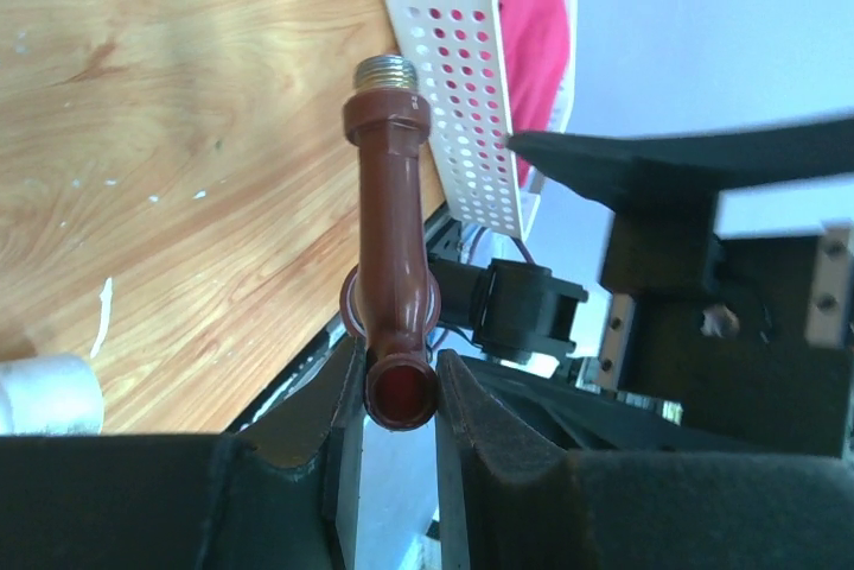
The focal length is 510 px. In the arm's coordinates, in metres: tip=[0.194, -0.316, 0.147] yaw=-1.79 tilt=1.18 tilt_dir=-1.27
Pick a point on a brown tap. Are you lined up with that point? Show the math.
Brown tap: pixel (389, 297)
Going straight down, the gripper lands at: (93, 273)
Error right in the picture ~ -0.002 m
Error up in the picture ~ 0.018 m (measured in the arm's xy plane; from this camera angle, the point appears below the landing spot)
Picture right, in the arm's axes = (cos(yaw), sin(yaw)) = (cos(-1.79), sin(-1.79)) = (-0.217, -0.976)
Picture up, in the arm's axes = (-sin(yaw), cos(yaw)) = (0.976, -0.217)
Move = error right * picture right + error up * picture up = -0.002 * (-0.217, -0.976) + 0.018 * (0.976, -0.217) = (0.018, -0.002) m
Target = tip + move = (0.194, -0.316) + (0.018, -0.002) = (0.212, -0.318) m
Distance to move = sqrt(0.018**2 + (-0.002)**2) = 0.018 m
Lined up (within 0.02 m)? 0.018 < 0.02, so yes
